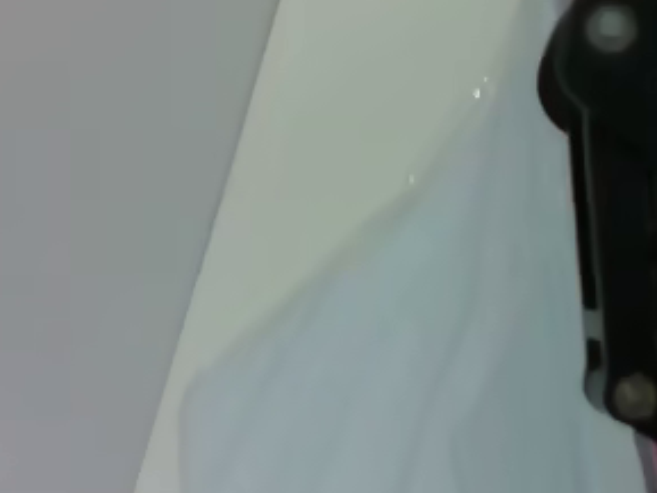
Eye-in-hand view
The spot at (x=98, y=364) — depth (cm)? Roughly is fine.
49
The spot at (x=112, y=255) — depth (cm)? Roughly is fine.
51
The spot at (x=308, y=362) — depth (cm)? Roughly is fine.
44
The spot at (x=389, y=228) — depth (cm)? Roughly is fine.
45
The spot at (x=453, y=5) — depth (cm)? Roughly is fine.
49
